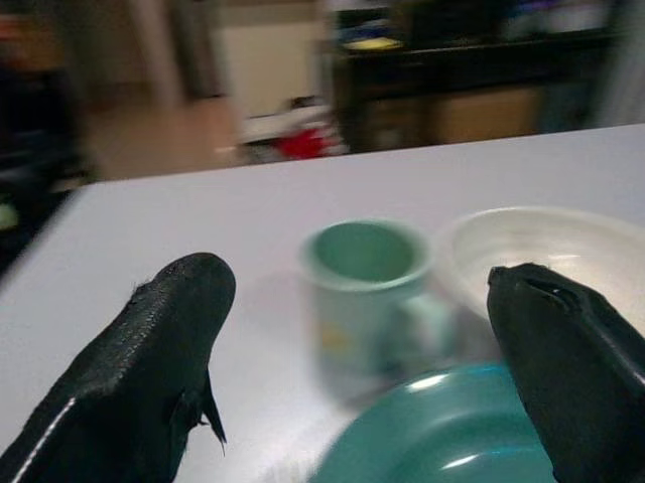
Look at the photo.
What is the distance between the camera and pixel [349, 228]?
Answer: 0.304 m
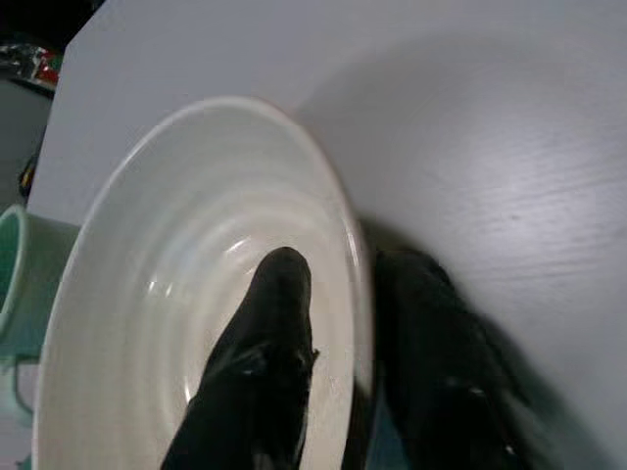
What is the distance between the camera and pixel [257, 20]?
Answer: 0.247 m
